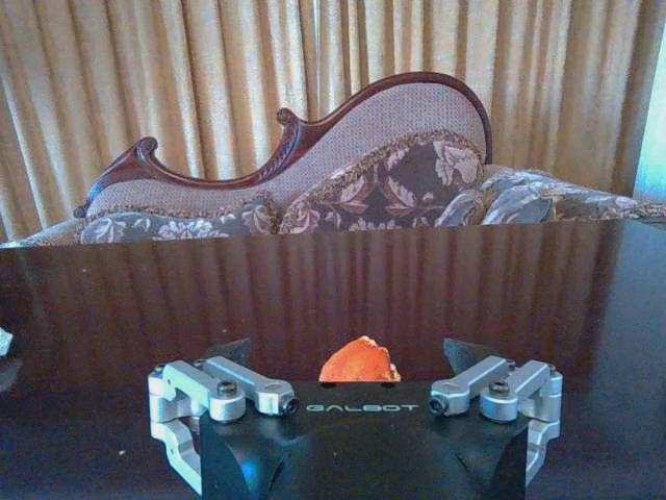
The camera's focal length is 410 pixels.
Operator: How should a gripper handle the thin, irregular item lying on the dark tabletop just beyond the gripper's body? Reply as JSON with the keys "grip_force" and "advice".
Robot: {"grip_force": "light", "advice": "Close the fingers gently around its edges and lift slowly, so that it isn't crushed or torn and the glossy tabletop isn't scratched."}
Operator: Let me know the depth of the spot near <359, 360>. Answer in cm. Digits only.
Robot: 21.1
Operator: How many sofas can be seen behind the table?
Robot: Just one sofa.
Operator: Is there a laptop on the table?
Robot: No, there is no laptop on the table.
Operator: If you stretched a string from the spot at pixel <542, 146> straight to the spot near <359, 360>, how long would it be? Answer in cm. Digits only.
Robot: 231.4
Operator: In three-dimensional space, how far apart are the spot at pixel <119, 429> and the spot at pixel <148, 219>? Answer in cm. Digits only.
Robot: 136.7
